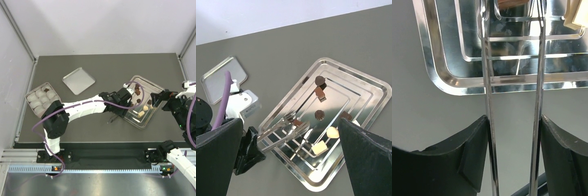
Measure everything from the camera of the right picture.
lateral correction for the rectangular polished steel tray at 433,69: Left.
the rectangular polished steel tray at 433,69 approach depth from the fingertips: 6.7 cm.
